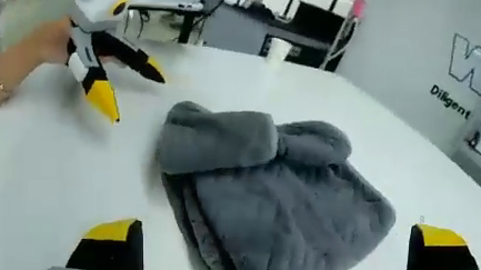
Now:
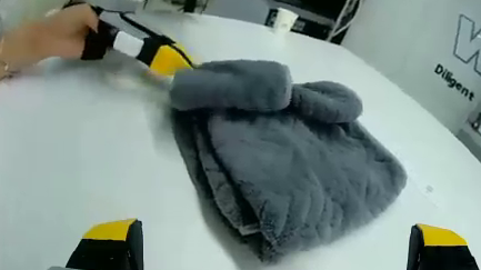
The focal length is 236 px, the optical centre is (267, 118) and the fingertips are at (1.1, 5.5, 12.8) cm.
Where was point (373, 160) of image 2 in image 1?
[361, 200]
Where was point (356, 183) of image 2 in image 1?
[341, 228]
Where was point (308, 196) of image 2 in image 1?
[288, 249]
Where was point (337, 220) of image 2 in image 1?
[319, 268]
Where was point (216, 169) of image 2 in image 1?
[201, 222]
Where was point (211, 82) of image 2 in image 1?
[196, 144]
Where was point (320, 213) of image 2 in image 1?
[301, 264]
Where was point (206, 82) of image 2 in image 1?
[191, 144]
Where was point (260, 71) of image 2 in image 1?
[243, 130]
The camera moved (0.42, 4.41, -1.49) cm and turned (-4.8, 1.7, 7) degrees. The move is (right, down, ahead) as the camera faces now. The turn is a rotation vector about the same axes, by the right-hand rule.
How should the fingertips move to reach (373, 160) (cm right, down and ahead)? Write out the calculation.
Match in image 1: (361, 200)
Lens distortion: too large to triangulate
Estimated depth ≈ 27.0 cm
Right of the camera ≈ 13.3 cm
Down from the camera ≈ 5.2 cm
Offset = (right, down, depth) - fingertips = (13.3, 5.2, 27.0) - (1.1, 5.5, 12.8) = (12.2, -0.3, 14.2) cm
Between the fingers? no
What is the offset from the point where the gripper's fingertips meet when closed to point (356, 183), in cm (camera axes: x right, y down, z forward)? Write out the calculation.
Match in image 1: (341, 228)
Lens distortion: too large to triangulate
Estimated depth ≈ 22.4 cm
Right of the camera ≈ 9.1 cm
Down from the camera ≈ 6.7 cm
Offset = (right, down, depth) - fingertips = (9.1, 6.7, 22.4) - (1.1, 5.5, 12.8) = (8.0, 1.2, 9.6) cm
Between the fingers? no
